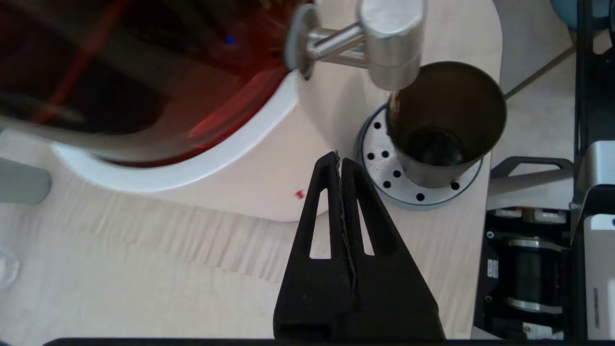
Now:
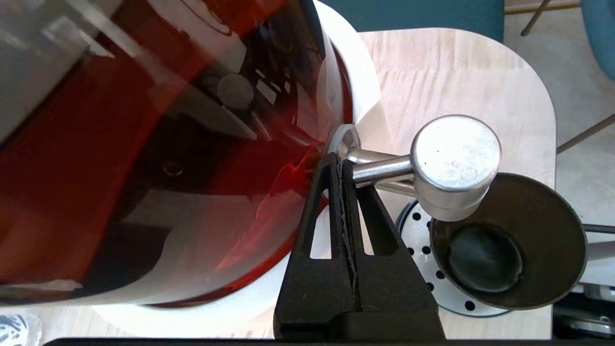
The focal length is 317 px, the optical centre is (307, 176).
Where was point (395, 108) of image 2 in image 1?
hidden
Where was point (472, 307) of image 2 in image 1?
[422, 198]
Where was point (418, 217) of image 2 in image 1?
[378, 126]
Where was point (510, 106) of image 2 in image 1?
[465, 29]
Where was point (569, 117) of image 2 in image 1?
[524, 60]
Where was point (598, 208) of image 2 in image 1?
[540, 145]
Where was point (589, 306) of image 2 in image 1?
[525, 227]
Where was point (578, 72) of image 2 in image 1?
[536, 17]
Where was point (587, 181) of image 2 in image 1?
[534, 122]
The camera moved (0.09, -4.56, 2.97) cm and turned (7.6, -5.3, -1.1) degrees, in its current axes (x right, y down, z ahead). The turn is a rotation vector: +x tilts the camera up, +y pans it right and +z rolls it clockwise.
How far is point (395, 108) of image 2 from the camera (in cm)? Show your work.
In image 1: hidden, so can't triangulate
Depth by eye ≈ 40.4 cm
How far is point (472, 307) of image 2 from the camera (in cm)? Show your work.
In image 1: (422, 198)
Lens distortion: small
With the camera's turn undone = (422, 198) rotated by (-7.6, 5.3, 1.1) degrees = (458, 245)
Parallax in y = 245 - 307 = -62 px
Pixels from centre = 245 - 176 = 69 px
Depth = (focal length * move down - pixels from centre * move ahead) / parallax = (317 * (-4.56) - 69 * 2.97) / (-62) = (-1445.52 - 204.93) / (-62) = -1650.45 / (-62) = 26.6 cm
